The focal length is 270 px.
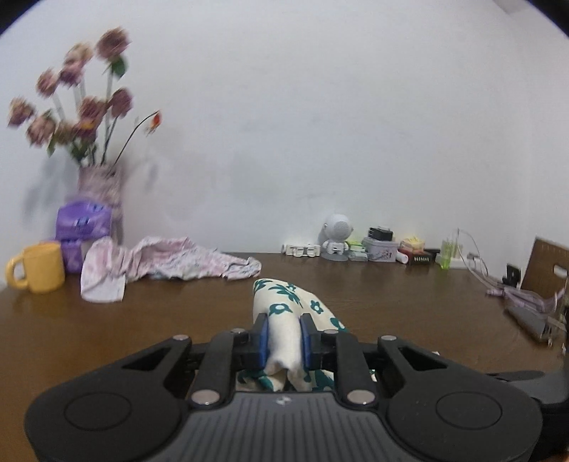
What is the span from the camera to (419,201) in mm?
862

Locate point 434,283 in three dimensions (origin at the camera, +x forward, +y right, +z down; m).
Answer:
(0.623, 0.400, 0.067)

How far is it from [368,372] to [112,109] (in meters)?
0.690

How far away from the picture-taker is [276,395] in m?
0.062

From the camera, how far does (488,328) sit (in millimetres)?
378

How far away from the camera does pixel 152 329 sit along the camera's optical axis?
1.068 ft

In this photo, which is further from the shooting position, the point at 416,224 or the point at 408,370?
the point at 416,224

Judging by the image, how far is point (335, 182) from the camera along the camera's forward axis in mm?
785

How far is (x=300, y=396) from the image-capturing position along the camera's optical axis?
6.2 centimetres

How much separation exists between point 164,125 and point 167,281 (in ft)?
1.513

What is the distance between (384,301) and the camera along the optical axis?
49.2 cm

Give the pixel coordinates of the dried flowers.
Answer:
(74, 103)

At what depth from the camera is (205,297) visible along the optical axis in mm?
447

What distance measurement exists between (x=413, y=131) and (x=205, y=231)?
0.785 m

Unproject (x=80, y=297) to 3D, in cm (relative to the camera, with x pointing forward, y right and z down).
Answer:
(36.7, -36.6, 7.2)

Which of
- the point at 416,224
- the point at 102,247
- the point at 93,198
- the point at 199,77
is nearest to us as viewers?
the point at 102,247

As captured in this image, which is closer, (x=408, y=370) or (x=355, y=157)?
(x=408, y=370)

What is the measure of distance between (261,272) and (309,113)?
0.494m
